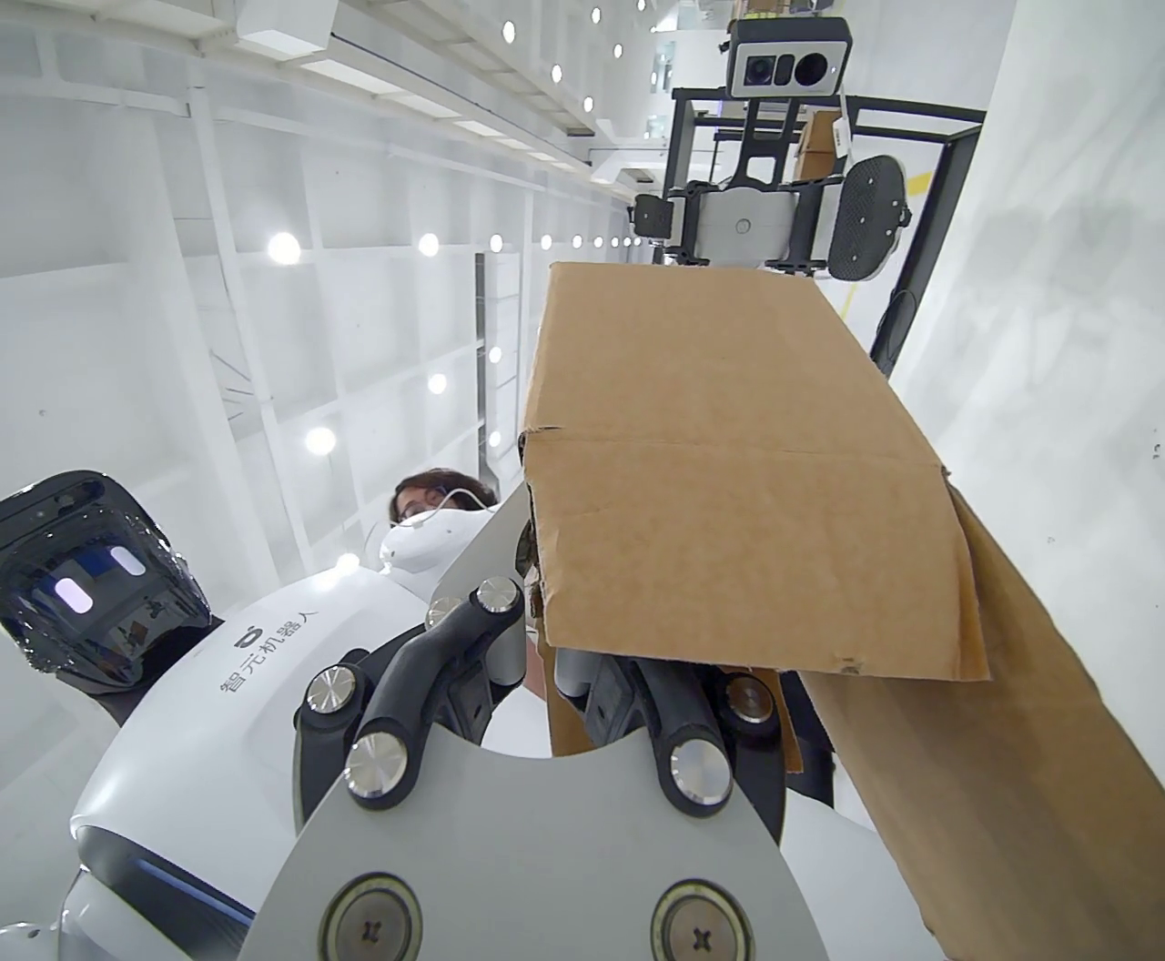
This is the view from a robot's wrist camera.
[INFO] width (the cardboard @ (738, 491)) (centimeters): 7
